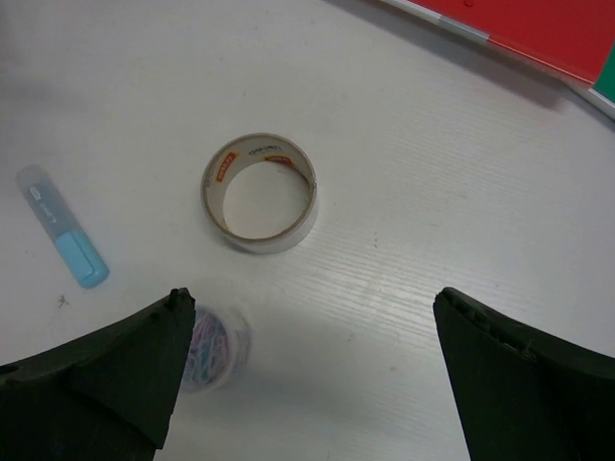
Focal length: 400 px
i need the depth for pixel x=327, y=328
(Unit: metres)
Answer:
Approx. 0.303 metres.
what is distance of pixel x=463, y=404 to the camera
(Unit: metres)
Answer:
Approx. 0.118 metres.
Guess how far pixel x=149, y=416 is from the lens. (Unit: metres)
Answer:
Approx. 0.108 metres.
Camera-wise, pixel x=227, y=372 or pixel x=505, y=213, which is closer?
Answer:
Pixel x=227, y=372.
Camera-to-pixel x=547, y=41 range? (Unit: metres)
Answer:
Approx. 0.299 metres.
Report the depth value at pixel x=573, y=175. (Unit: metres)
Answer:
Approx. 0.315 metres.
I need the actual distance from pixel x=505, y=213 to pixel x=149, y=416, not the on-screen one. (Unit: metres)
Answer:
Approx. 0.295 metres.
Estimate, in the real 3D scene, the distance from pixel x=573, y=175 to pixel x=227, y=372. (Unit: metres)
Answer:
Approx. 0.308 metres.
